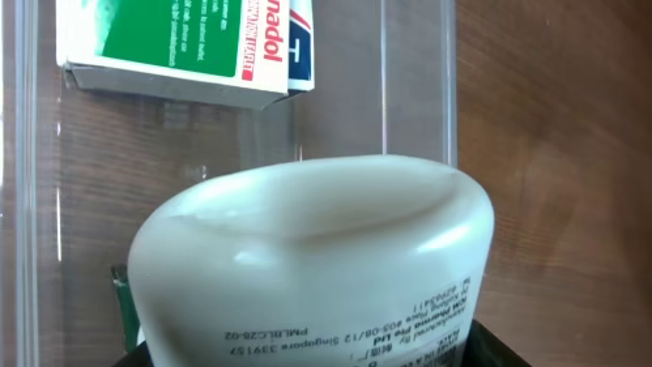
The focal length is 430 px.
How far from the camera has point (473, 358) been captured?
0.267 ft

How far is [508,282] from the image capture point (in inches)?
12.84

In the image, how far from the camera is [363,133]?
25.6 centimetres

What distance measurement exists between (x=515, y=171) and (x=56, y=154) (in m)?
0.306

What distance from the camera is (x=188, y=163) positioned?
20.0 centimetres

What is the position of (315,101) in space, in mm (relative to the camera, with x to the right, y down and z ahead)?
(-6, -46, 238)

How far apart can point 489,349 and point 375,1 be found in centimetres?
23.4

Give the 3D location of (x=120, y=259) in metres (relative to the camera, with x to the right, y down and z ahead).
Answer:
(-0.090, 0.033, 0.184)

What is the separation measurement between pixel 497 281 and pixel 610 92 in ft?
0.807

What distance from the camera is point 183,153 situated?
0.654ft

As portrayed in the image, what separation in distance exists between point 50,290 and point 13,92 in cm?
8.0

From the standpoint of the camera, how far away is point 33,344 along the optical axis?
16.6 centimetres

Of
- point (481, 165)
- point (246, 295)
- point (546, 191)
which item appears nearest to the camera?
point (246, 295)

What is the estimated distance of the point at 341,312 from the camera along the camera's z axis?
0.217 feet

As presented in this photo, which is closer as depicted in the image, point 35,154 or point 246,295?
point 246,295

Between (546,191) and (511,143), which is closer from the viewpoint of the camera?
(511,143)

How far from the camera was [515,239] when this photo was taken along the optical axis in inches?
13.09
